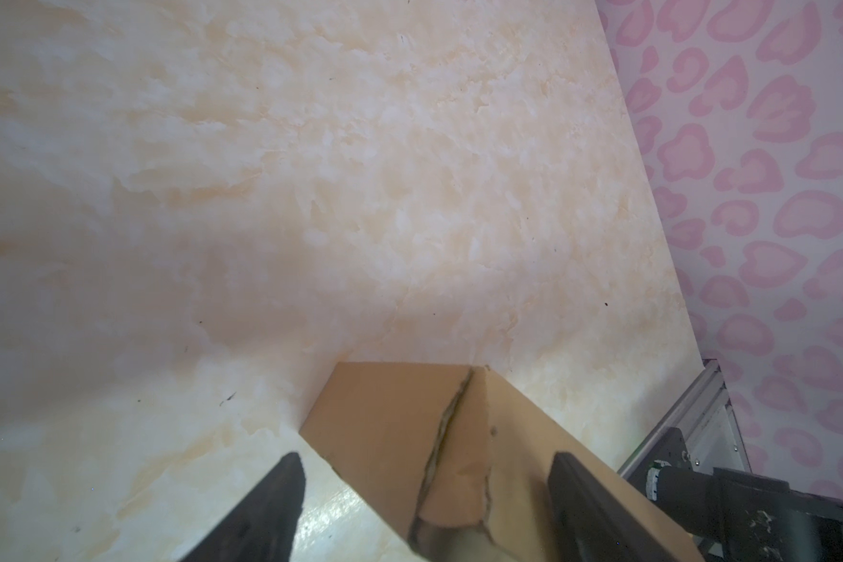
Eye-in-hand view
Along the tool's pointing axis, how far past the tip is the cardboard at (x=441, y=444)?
0.6 centimetres.
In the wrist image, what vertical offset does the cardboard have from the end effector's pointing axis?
0.4 centimetres up.
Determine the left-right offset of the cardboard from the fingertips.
0.6 centimetres right.
